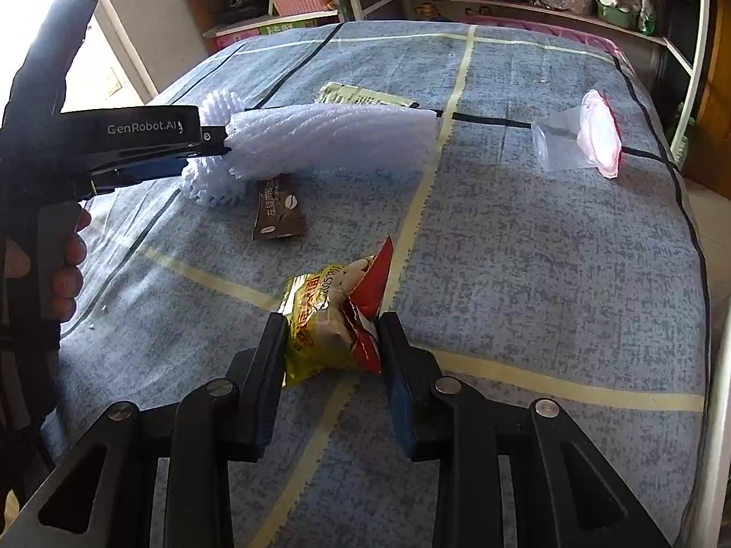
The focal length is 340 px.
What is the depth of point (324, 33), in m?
0.361
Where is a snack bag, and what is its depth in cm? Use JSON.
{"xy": [330, 307], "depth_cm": 10.2}
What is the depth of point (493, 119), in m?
0.185
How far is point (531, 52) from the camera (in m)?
0.234
